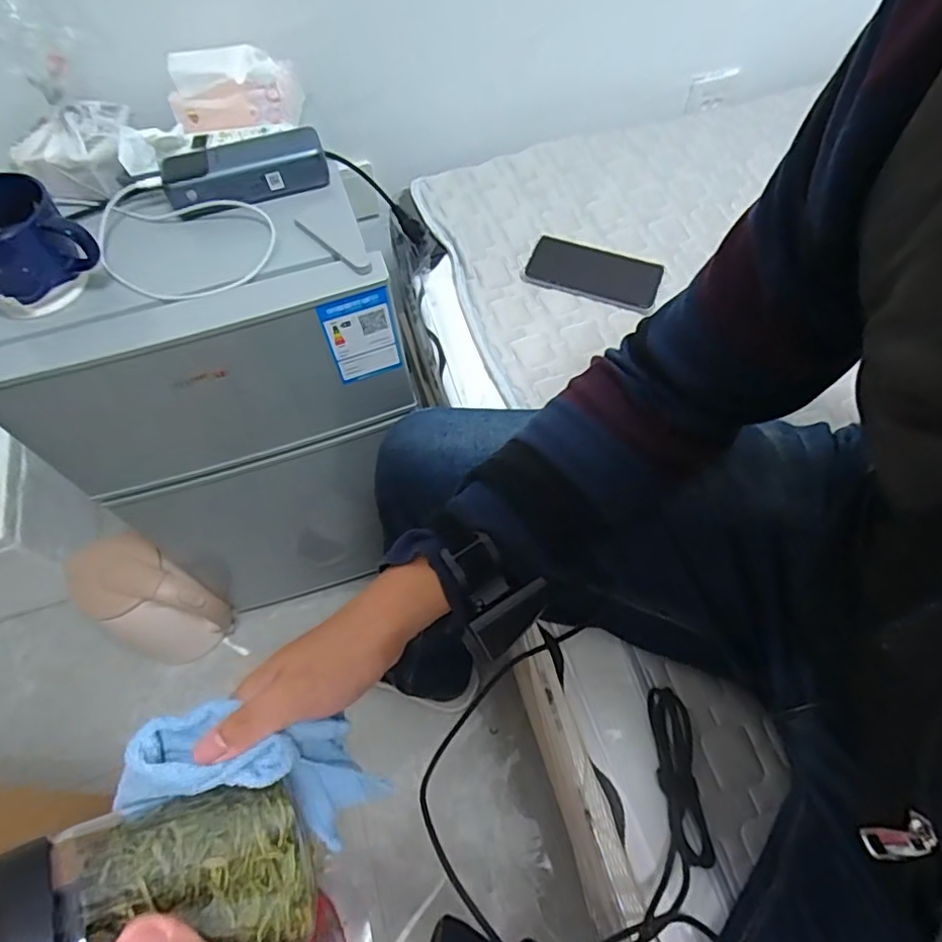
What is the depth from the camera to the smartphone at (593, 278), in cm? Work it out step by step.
Edge pixels: (530, 258), (658, 290)
Physical span across the line of sight ≈ 16.2 cm
Span in pixels = √((658 - 530)² + (290 - 258)²) = 132 px
Focal length ≈ 580 px
Depth = focal length × physical span / span in pixels = 580 × 16.2 / 132 = 71.2 cm
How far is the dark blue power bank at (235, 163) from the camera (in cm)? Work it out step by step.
Edge pixels: (163, 189), (325, 155)
Physical span across the line of sight ≈ 16.6 cm
Span in pixels = √((325 - 163)² + (189 - 155)²) = 166 px
Depth = focal length × physical span / span in pixels = 580 × 16.6 / 166 = 58.0 cm
